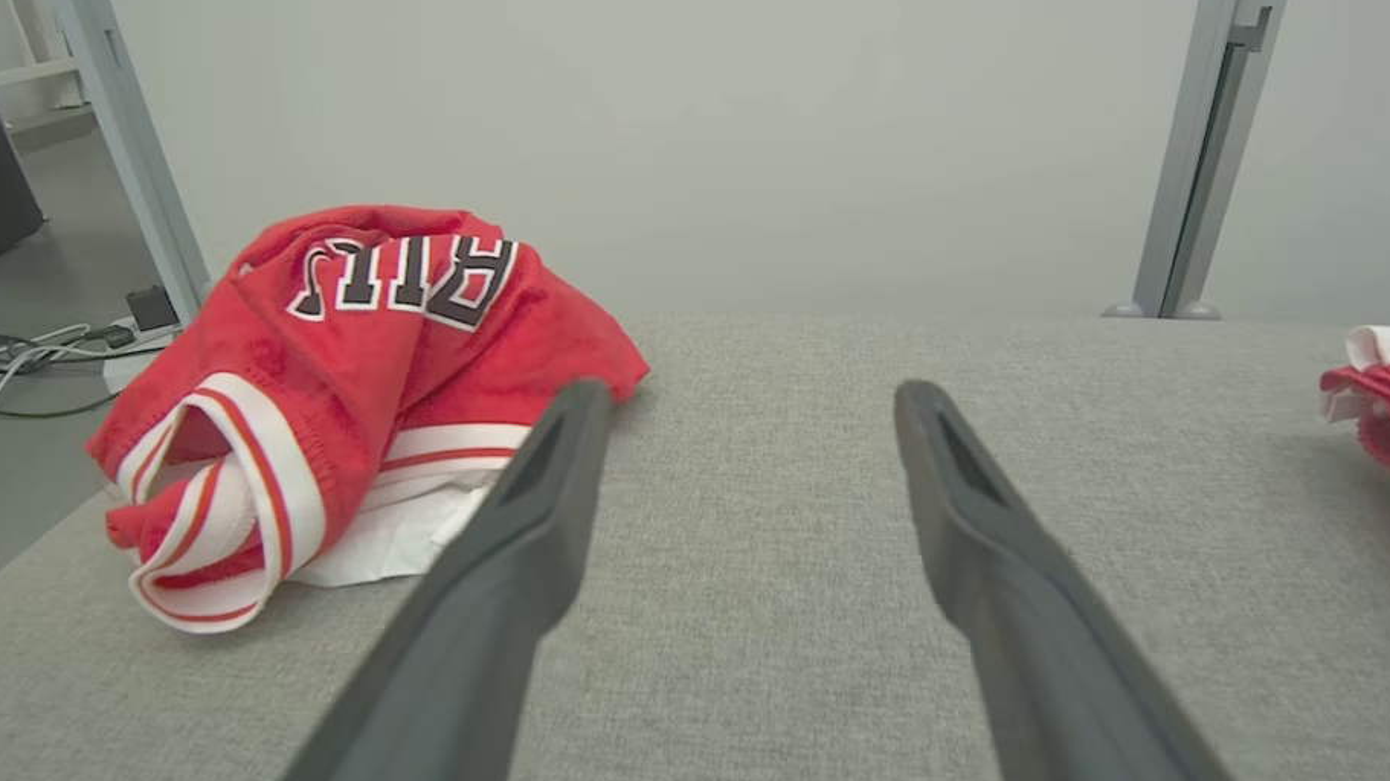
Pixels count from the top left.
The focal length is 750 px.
1. Quick check: width of the garment at [371, 362]? Use a full sentence.
The garment at [371, 362] is roughly 10.0cm across.
2. What depth does the camera see the garment at [371, 362] at? Use a full sentence.
The garment at [371, 362] lies at roughly 23.5cm from the camera.
3. longest dimension the garment at [371, 362]
Use a full sentence.
The span of the garment at [371, 362] along its longest direction is 17.3cm.
